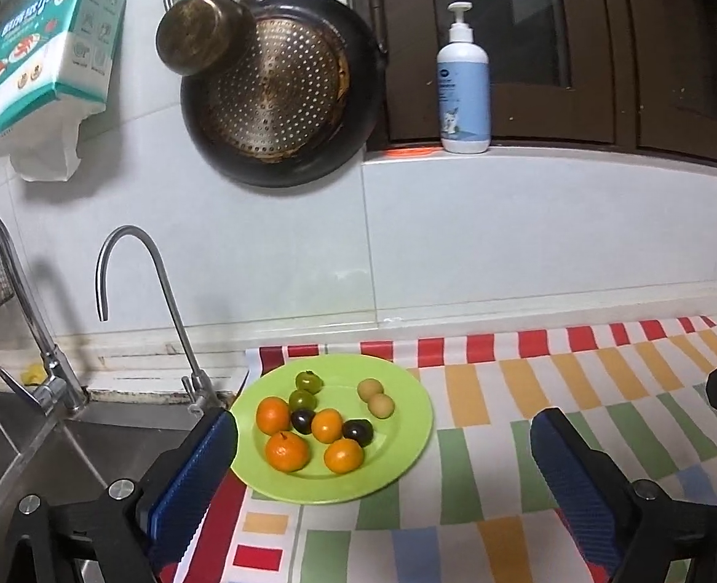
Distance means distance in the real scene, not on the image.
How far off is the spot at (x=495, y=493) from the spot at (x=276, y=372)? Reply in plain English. The spot at (x=276, y=372) and the spot at (x=495, y=493) sit about 29.1 cm from each other.
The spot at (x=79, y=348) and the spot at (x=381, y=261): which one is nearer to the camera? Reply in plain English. Weighing the spot at (x=79, y=348) against the spot at (x=381, y=261) for camera distance, the nearer is the spot at (x=381, y=261).
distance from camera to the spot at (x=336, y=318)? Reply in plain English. The camera is separated from the spot at (x=336, y=318) by 49.4 cm.
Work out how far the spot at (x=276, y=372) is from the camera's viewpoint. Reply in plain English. From the viewpoint of this photo, the spot at (x=276, y=372) is 45.5 cm away.
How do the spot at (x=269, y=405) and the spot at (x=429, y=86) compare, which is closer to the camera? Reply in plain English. Comparing how far the spot at (x=269, y=405) and the spot at (x=429, y=86) are from the camera, the nearer is the spot at (x=269, y=405).
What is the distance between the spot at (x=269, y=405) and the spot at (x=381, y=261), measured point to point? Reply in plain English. The distance of the spot at (x=269, y=405) from the spot at (x=381, y=261) is about 21.5 cm.
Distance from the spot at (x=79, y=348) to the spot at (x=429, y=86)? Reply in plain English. Between the spot at (x=429, y=86) and the spot at (x=79, y=348), the distance is 69.1 cm.
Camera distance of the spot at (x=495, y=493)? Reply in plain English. Looking through the camera, the spot at (x=495, y=493) is about 28.0 cm away.
